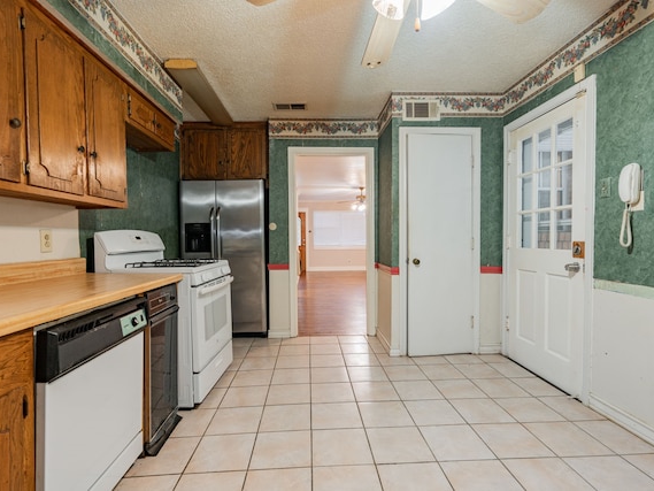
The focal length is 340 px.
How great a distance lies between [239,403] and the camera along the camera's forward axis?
223cm

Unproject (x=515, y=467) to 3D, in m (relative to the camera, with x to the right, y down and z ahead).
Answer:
(0.89, 1.05, 1.59)

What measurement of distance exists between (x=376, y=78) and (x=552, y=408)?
8.77ft

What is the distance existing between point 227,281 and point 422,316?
1760 millimetres

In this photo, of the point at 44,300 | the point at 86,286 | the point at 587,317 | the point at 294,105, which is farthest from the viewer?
the point at 294,105

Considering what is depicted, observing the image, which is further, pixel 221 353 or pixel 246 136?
pixel 246 136

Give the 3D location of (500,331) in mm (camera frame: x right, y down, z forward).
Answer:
(1612, 800, 3134)

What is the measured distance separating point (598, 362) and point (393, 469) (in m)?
1.50

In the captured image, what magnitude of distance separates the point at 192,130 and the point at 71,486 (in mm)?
3334

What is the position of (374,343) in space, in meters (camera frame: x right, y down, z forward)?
(0.49, 1.01, 3.48)

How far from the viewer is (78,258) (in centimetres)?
198

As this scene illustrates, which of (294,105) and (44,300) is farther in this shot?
(294,105)

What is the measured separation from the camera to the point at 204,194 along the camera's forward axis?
3.55m

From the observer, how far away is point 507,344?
10.00ft

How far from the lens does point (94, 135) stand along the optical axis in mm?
1737

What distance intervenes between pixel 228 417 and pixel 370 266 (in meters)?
2.16

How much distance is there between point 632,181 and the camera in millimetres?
1808

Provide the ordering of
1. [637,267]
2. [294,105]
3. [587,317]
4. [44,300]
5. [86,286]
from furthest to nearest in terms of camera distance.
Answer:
1. [294,105]
2. [587,317]
3. [637,267]
4. [86,286]
5. [44,300]

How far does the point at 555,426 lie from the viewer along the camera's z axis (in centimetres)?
194

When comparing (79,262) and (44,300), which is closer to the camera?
(44,300)

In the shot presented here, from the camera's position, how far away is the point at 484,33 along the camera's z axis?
216 centimetres

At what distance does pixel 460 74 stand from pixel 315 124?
154cm

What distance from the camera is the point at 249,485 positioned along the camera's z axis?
149 cm
